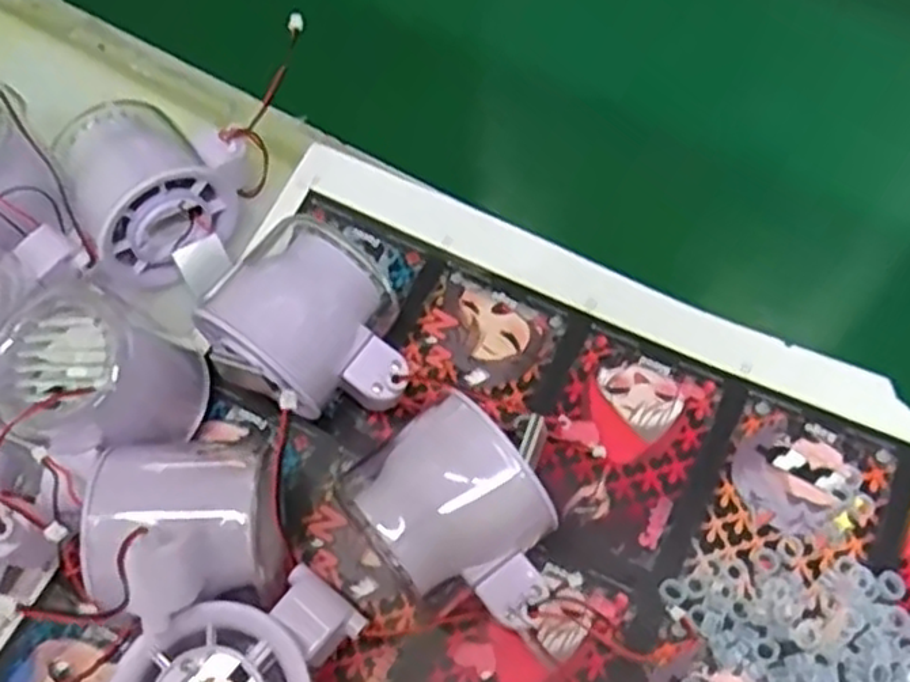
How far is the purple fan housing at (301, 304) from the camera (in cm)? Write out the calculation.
Endpoints: (238, 262), (393, 406)
Actual size ≈ 8.1 cm
Apparent size = √((393 - 238)² + (406 - 262)²) = 212 px
Focal length ≈ 850 px
Distance = focal length × actual size / apparent size = 850 × 8.1 / 212 = 32.5 cm
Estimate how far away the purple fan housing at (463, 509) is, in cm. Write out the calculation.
Endpoints: (382, 446), (529, 626)
Actual size ≈ 7.9 cm
Apparent size = √((529 - 382)² + (626 - 446)²) = 232 px
Distance = focal length × actual size / apparent size = 850 × 7.9 / 232 = 28.9 cm
